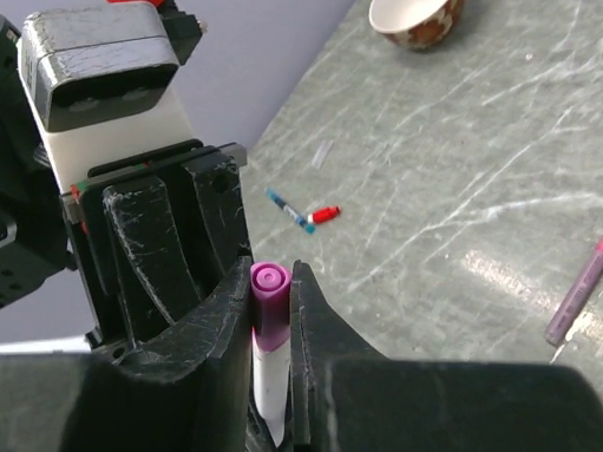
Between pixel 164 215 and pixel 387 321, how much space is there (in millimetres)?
336

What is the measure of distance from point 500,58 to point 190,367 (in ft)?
1.772

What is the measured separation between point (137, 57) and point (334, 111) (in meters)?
0.522

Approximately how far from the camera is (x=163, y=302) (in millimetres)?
174

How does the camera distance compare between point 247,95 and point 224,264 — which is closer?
point 224,264

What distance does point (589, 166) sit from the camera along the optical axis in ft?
1.331

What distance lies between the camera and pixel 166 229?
0.568 ft

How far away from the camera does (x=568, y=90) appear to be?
1.462ft

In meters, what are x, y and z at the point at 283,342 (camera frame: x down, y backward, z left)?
(0.037, -0.149, 0.006)

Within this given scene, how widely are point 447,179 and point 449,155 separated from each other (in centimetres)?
3.0

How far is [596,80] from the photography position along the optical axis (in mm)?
433

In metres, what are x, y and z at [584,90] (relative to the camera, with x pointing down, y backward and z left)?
(-0.127, -0.436, -0.265)

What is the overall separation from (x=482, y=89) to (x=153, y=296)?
454mm

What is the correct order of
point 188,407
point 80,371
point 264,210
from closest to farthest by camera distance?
point 80,371
point 188,407
point 264,210

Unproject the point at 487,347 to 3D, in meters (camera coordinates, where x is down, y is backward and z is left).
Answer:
(0.103, -0.397, -0.157)

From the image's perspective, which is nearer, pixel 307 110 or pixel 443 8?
pixel 443 8

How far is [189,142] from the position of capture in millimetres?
196

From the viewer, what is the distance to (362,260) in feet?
1.678

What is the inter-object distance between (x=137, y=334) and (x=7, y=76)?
12.5 cm

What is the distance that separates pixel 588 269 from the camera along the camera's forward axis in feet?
1.198

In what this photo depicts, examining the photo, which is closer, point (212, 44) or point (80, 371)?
point (80, 371)

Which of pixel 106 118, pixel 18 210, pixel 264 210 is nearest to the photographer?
pixel 106 118

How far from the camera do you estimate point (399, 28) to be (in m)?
0.583
